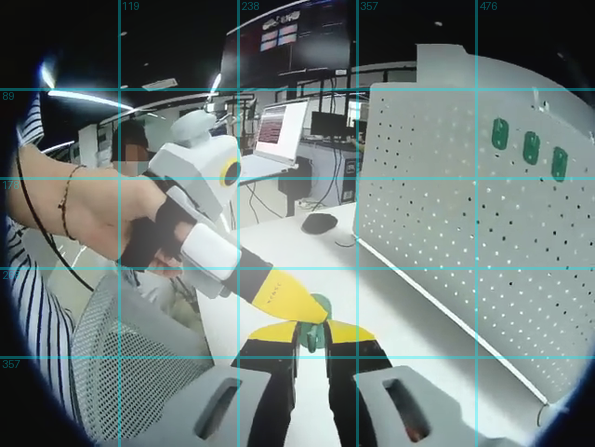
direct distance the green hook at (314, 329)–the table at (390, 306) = 0.25 m
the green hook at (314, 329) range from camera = 0.11 m
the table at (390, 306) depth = 0.31 m
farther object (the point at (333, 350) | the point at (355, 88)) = the point at (355, 88)
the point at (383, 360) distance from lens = 0.06 m
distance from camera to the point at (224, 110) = 4.11 m
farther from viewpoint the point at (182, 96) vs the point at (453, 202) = the point at (182, 96)
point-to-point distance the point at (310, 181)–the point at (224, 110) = 3.62 m
